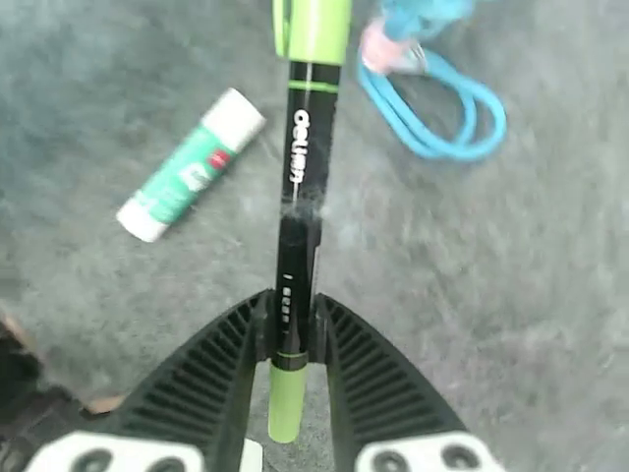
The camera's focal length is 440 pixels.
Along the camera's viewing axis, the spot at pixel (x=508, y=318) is 24.8 cm out.
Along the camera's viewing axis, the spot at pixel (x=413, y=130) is 22.6 cm out.
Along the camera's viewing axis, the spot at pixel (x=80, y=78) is 21.3 cm out.
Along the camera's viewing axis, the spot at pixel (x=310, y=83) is 10.3 cm out.
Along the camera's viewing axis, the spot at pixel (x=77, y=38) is 21.0 cm out.
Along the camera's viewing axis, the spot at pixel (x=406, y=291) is 24.1 cm out.
